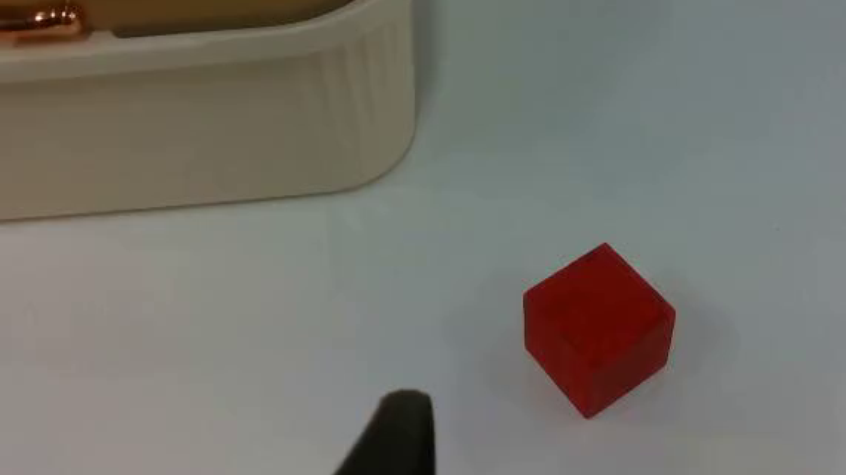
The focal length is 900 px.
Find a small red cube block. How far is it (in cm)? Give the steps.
Pixel: (597, 324)
Edges: (557, 272), (640, 382)
Span in the image = sqrt((640 - 557)**2 + (382 - 272)**2) = 138 px
Real span ~ 6.4 cm
Depth = focal length * real span / span in the image = 900 * 6.4 / 138 = 41.7 cm
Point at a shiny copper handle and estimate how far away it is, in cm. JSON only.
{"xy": [54, 21], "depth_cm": 40.0}
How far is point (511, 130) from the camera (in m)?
0.540
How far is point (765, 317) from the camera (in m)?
0.447
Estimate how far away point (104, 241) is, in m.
0.504
